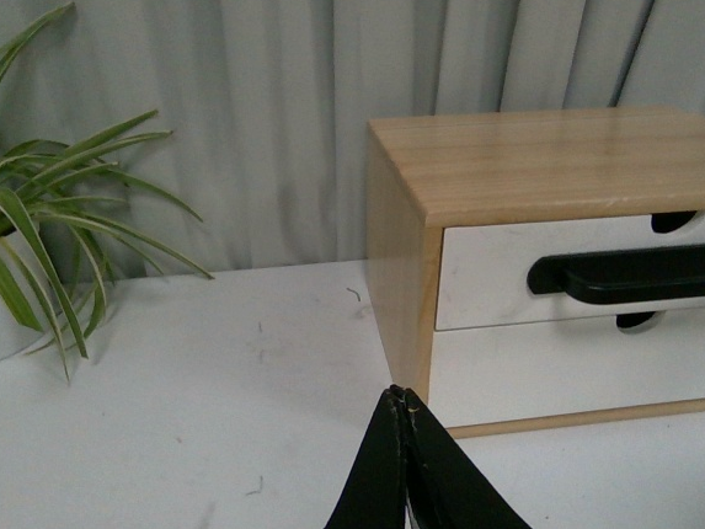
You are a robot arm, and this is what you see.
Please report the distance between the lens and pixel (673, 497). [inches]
14.0 in
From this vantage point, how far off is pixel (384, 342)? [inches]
20.0 in
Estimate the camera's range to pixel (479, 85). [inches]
22.4 in
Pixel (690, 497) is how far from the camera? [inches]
14.0 in
